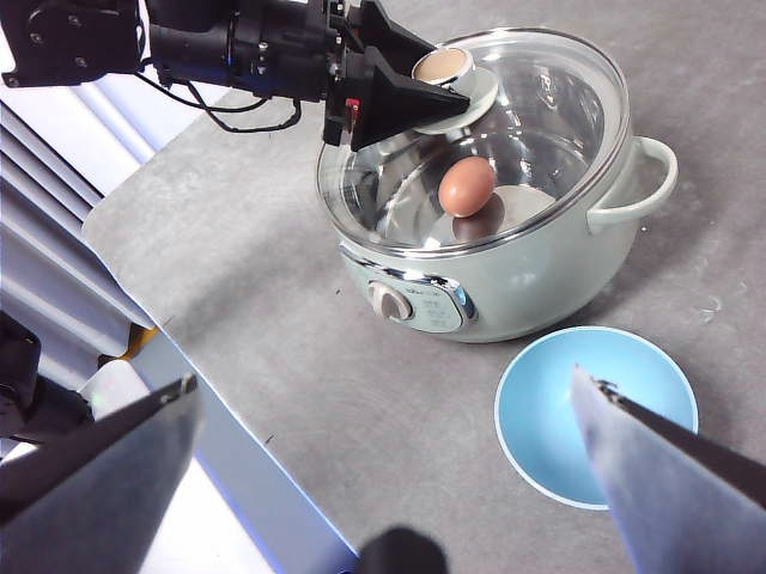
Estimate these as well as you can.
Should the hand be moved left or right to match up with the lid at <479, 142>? right
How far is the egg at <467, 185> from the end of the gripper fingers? 0.339 metres
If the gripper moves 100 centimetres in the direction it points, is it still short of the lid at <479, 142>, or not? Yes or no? no
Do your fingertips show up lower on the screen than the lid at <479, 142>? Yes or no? yes
